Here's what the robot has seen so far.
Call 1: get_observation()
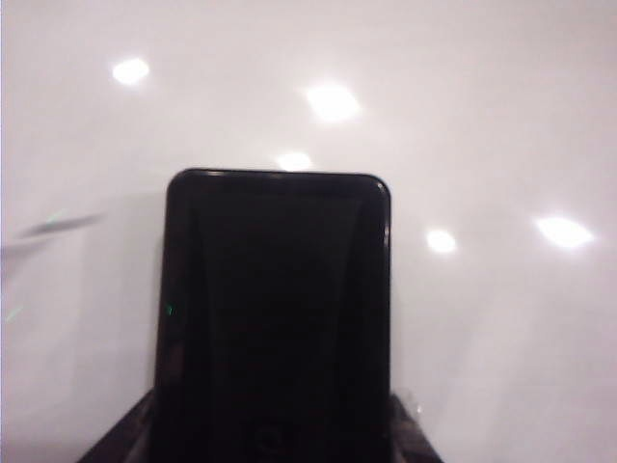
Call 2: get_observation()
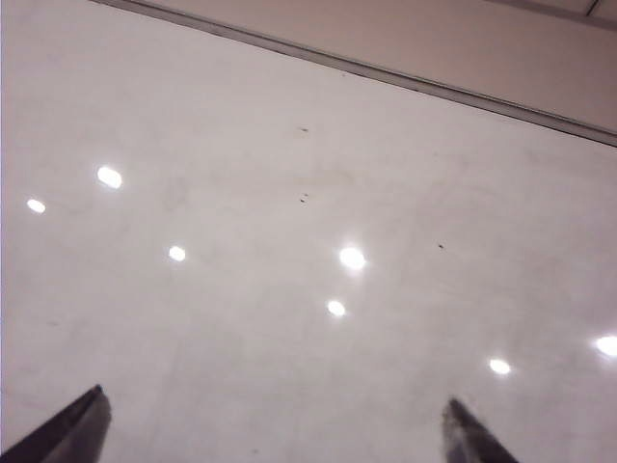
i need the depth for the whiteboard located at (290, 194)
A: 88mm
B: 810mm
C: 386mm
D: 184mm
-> C
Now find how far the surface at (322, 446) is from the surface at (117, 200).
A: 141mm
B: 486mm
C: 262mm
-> C
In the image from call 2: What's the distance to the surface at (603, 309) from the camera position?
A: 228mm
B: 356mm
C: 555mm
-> B
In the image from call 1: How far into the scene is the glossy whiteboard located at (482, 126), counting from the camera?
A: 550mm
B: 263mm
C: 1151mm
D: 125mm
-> D
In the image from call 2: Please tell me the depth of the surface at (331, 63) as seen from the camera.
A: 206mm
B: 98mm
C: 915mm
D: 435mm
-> D
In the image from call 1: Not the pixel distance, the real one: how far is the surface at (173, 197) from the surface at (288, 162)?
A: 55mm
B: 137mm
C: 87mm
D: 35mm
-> D
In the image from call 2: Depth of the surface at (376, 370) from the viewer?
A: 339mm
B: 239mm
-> A
